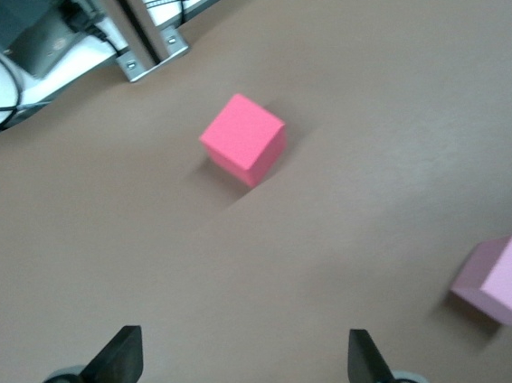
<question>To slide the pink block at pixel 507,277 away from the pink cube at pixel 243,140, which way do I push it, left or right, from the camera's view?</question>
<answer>right</answer>
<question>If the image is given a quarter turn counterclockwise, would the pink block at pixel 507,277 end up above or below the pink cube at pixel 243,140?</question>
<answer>above</answer>
